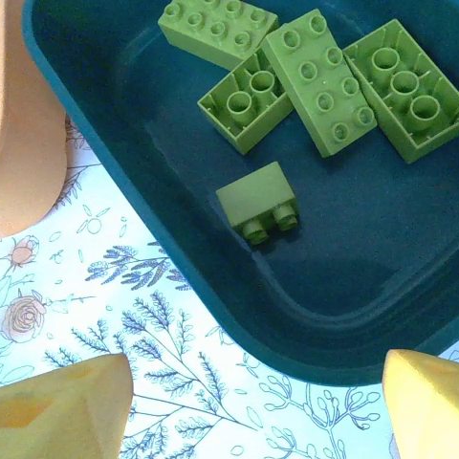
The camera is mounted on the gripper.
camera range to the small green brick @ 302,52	17.6 centimetres
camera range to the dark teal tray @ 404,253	18.0 centimetres
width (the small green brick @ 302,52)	3.2 centimetres
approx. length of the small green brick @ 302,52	6.3 centimetres
